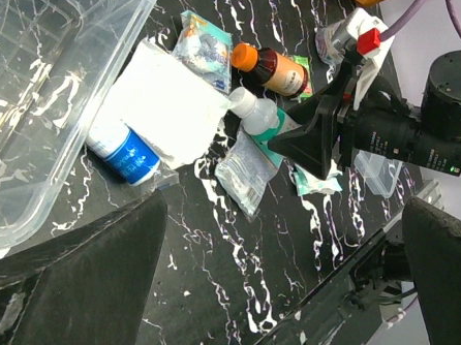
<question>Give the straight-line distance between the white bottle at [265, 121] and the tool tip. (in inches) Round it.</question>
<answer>12</answer>
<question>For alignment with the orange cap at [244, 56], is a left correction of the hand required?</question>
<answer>yes</answer>
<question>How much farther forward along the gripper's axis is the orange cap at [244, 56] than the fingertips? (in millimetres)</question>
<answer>285</answer>
